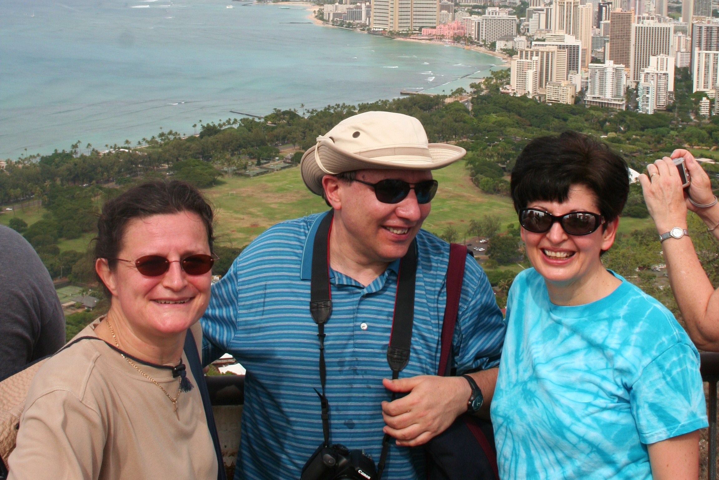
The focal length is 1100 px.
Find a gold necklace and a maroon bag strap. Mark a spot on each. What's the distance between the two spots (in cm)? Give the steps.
Gold necklace: at (142, 372), depth ≈ 168.1 cm
Maroon bag strap: at (452, 304), depth ≈ 197.0 cm
Difference in the image plane ≈ 50.5 cm
Depth difference = 197.0 − 168.1 = 28.9 cm
Straight-line distance = √(difference in the image plane² + depth difference²) = √(50.5² + 28.9²) = 58.2 cm
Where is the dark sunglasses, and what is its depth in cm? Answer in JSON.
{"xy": [164, 264], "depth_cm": 170.5}
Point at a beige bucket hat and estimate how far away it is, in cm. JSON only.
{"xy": [374, 147], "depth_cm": 194.7}
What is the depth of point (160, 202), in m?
1.715
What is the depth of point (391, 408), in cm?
189.1
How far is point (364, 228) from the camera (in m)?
1.977
